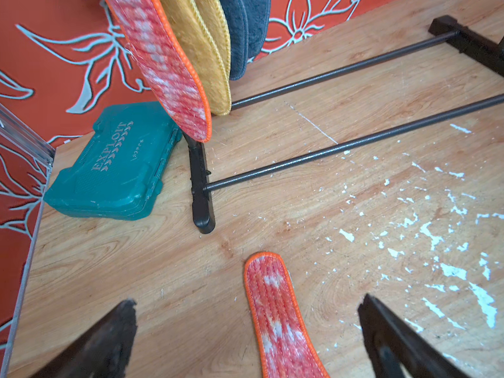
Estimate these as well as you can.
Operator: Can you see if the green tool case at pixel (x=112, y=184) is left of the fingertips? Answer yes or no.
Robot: Yes.
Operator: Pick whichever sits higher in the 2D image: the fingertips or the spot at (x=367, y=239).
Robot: The spot at (x=367, y=239).
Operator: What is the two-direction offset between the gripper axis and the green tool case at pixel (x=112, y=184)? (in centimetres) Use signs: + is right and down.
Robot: -20.5, 6.6
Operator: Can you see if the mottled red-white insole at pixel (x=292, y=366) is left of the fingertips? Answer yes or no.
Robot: No.
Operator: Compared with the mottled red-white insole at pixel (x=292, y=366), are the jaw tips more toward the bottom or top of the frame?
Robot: Top.
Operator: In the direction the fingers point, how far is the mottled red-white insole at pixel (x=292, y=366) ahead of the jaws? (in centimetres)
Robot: 5.9
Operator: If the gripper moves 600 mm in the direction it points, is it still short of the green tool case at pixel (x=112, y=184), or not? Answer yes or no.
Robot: No.
